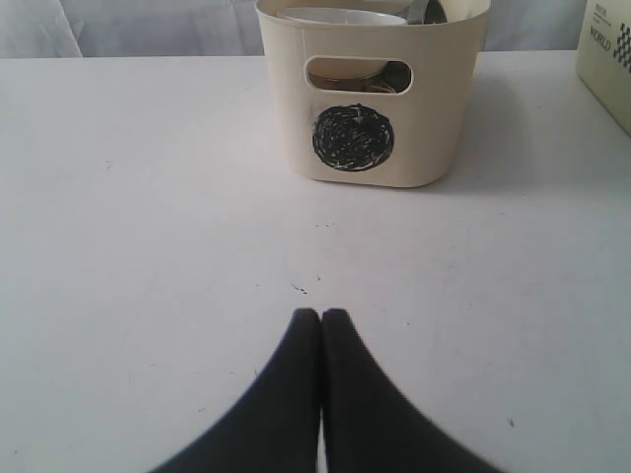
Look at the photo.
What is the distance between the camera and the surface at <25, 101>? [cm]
60.3

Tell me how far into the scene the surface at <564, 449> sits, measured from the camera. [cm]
24.2

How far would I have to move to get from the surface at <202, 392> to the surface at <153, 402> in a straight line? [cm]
2.7

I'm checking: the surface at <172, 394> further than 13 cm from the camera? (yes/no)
yes

